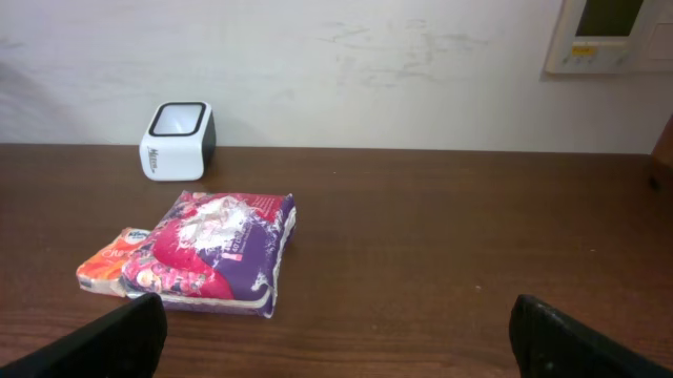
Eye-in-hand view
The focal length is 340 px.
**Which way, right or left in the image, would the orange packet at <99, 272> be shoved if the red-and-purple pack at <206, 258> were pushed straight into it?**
left

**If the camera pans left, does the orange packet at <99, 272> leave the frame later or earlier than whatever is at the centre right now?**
later

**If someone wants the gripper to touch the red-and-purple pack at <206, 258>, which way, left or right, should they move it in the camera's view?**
left

